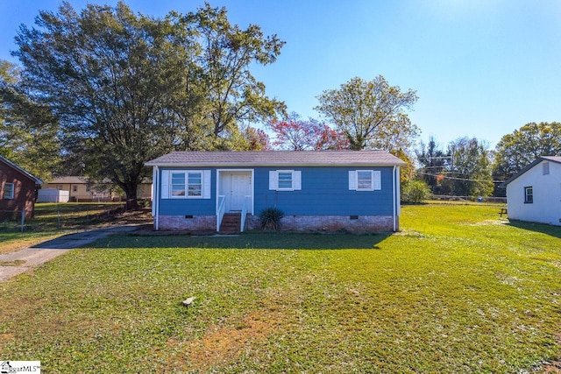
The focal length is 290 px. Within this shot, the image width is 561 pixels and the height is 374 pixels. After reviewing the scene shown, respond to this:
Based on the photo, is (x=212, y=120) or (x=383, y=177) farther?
(x=212, y=120)

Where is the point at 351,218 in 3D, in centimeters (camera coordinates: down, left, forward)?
(133, -301, 1211)

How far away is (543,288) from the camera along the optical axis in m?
5.05

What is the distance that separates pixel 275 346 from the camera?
3.31m

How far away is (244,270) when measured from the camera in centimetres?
620

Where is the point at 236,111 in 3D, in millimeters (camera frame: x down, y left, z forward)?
(-6271, 3682, 23891)

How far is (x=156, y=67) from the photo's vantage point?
60.3 ft

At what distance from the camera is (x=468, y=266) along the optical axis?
6.35 meters

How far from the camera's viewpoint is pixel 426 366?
116 inches

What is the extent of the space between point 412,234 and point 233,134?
54.4ft

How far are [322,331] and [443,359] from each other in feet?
4.39

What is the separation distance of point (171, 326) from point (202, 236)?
22.3 feet

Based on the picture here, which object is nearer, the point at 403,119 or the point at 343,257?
the point at 343,257

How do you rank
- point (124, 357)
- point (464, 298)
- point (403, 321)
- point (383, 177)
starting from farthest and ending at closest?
point (383, 177) → point (464, 298) → point (403, 321) → point (124, 357)

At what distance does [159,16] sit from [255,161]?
52.6 feet

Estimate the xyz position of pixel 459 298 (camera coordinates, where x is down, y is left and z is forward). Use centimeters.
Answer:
(178, -286, 459)

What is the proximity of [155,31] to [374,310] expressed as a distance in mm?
21496

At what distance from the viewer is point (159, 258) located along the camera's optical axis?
23.7 feet

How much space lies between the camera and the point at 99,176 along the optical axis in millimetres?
18047

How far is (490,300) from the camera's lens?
450 cm

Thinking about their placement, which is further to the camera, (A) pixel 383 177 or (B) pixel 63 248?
(A) pixel 383 177

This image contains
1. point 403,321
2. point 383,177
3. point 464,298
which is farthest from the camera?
point 383,177

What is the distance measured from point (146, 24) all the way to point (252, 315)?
21.1 m
